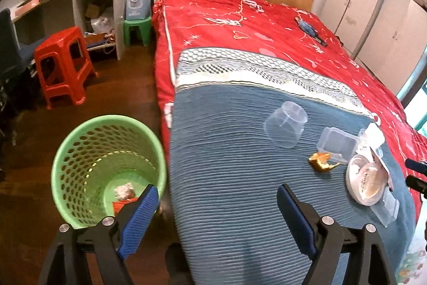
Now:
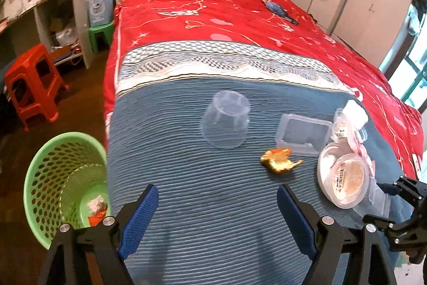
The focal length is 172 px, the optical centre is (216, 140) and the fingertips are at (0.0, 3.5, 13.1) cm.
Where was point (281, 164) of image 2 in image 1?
[324, 164]
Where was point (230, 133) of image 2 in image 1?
[288, 136]
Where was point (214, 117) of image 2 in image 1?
[281, 121]
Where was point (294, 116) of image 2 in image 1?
[334, 128]
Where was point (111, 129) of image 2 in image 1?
[174, 118]
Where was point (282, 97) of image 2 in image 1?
[320, 113]
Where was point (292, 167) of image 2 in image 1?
[332, 168]
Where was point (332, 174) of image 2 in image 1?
[359, 177]
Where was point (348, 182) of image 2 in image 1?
[369, 186]
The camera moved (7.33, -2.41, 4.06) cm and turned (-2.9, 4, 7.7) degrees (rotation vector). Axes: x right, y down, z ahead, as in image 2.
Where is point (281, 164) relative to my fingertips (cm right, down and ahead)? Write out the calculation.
Same point in image 1: (324, 164)
Lens distortion: too large to triangulate
Depth by eye ~ 18.8 cm
Right of the camera ~ 7.5 cm
Down from the camera ~ 2.8 cm
Offset = (right, down, depth) - fingertips = (7.5, 2.8, 18.8) - (0.0, 3.5, 13.1) = (7.5, -0.7, 5.7) cm
Between the fingers? no
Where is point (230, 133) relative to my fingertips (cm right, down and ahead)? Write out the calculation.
Same point in image 1: (288, 136)
Lens distortion: too large to triangulate
Depth by eye ~ 20.5 cm
Right of the camera = (x - centre x) * depth / focal length = (230 - 216) * 20.5 / 172 = 1.7 cm
Down from the camera = (y - centre y) * depth / focal length = (133 - 140) * 20.5 / 172 = -0.8 cm
Offset = (right, down, depth) - fingertips = (1.7, -0.8, 20.5) - (0.0, 3.5, 13.1) = (1.7, -4.3, 7.4) cm
Between the fingers? no
